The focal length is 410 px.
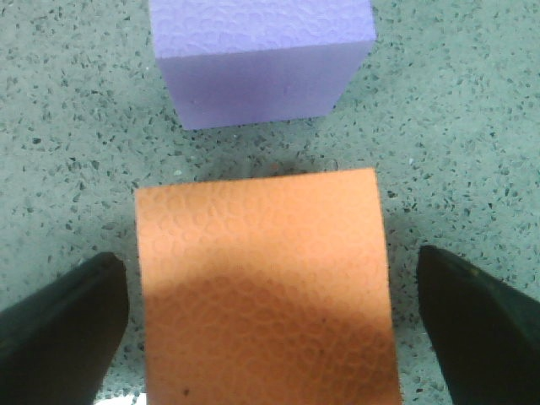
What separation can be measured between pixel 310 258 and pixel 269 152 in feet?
0.249

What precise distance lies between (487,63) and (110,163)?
6.48 inches

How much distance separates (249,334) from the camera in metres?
0.095

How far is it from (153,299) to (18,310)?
0.093 feet

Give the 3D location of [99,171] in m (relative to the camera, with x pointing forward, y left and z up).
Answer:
(0.161, 0.066, 0.005)

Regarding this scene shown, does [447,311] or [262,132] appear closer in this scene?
[447,311]

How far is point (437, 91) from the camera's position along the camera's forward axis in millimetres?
178

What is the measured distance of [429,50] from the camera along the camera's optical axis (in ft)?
0.596

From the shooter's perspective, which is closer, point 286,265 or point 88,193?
point 286,265

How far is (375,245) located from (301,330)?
27 mm

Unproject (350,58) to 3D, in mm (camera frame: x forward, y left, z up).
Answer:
(123, -24, 37)

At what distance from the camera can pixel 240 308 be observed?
3.77 inches

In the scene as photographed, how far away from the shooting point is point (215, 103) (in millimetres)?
142

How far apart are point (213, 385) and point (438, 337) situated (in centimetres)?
5.2

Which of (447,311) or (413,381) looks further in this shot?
(413,381)

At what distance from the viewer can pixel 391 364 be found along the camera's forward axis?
0.313 ft

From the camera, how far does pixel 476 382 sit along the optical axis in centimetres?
8.1

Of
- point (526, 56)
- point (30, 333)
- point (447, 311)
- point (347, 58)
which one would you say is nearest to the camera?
point (30, 333)

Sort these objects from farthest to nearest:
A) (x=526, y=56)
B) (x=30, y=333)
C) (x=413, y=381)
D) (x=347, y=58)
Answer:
(x=526, y=56) > (x=413, y=381) > (x=347, y=58) > (x=30, y=333)

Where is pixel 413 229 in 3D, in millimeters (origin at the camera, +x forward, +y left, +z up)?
(165, -57, -18)

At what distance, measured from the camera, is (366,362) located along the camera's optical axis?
0.312 ft

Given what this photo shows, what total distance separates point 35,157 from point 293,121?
0.101 metres

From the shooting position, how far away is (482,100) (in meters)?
0.179
